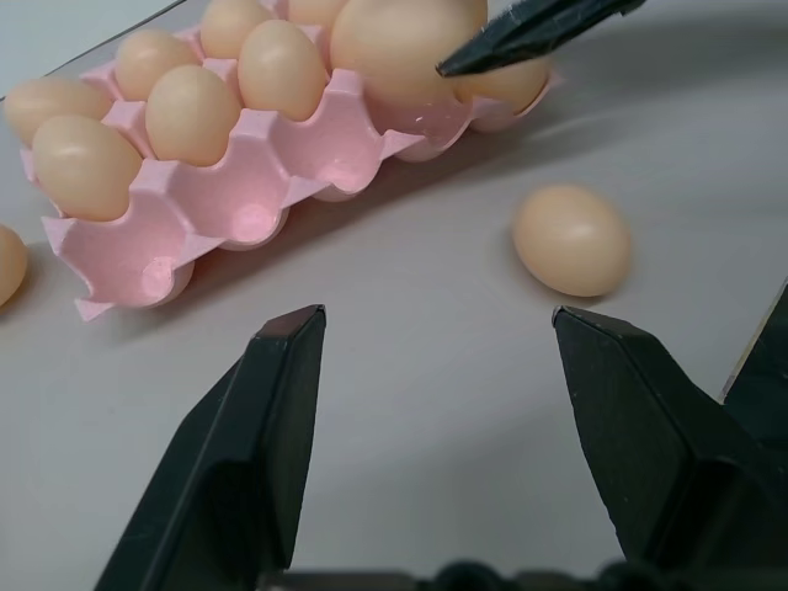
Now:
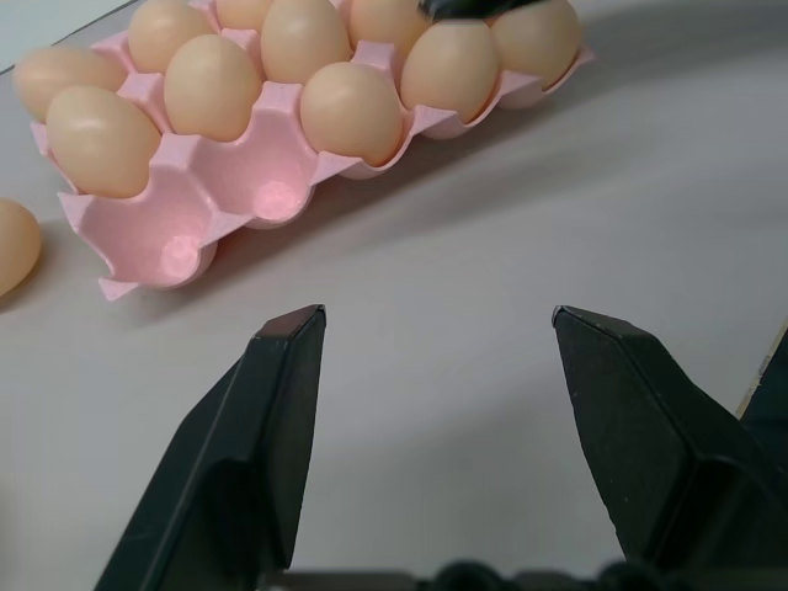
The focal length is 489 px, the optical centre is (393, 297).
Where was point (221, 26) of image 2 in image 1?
[205, 56]
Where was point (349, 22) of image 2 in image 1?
[328, 52]
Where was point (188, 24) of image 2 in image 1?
[172, 54]
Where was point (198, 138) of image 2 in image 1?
[177, 163]
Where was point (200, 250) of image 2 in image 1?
[173, 271]
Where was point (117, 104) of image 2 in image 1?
[100, 131]
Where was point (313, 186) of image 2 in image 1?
[286, 209]
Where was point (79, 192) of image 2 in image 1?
[63, 216]
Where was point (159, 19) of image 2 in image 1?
[143, 50]
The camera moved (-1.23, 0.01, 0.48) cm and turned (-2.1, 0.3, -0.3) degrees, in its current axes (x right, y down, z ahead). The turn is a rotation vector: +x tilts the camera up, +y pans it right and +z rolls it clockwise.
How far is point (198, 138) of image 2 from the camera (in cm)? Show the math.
Match in image 1: (177, 163)
Lens distortion: small
Corrected for the turn = (177, 163) rotated by (2.1, -0.3, 0.3) degrees = (172, 142)
Disparity in x = 172 − 198 = -26 px
Pixels from centre = 172 − 393 = -221 px
Depth = (focal length × move right − pixels from centre × move ahead) ÷ disparity = (489 × (-1.23) − (-221) × 0.48) ÷ (-26) = (-601.47 − (-106.08)) ÷ (-26) = -495.39 ÷ (-26) = 19.1 cm
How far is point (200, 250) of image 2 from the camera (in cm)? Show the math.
Match in image 1: (173, 271)
Lens distortion: small
Corrected for the turn = (173, 271) rotated by (2.1, -0.3, 0.3) degrees = (170, 252)
Disparity in x = 170 − 200 = -30 px
Pixels from centre = 170 − 393 = -223 px
Depth = (focal length × move right − pixels from centre × move ahead) ÷ disparity = (489 × (-1.23) − (-223) × 0.48) ÷ (-30) = (-601.47 − (-107.04)) ÷ (-30) = -494.43 ÷ (-30) = 16.5 cm
